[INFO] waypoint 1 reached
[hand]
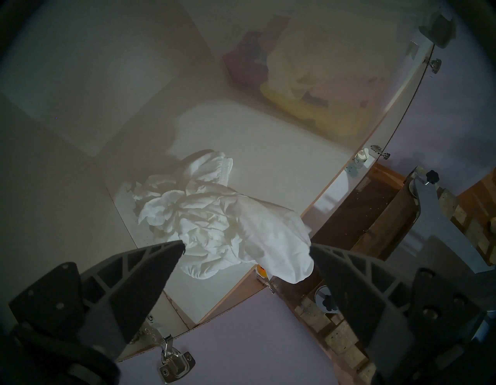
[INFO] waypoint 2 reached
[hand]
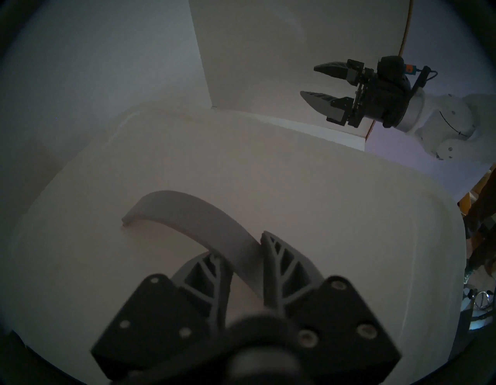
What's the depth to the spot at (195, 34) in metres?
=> ~0.471 metres
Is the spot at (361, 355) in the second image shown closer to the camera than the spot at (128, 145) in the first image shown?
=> Yes
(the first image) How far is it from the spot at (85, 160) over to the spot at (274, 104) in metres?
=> ~0.488 metres
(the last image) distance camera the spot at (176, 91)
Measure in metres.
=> ~0.496 metres
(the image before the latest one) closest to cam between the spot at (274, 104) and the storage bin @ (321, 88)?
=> The storage bin @ (321, 88)
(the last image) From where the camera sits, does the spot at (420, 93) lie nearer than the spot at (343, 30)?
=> Yes
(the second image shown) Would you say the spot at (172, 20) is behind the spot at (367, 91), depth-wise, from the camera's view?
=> Yes
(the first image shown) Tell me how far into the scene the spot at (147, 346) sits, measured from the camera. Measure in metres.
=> ~0.178 metres
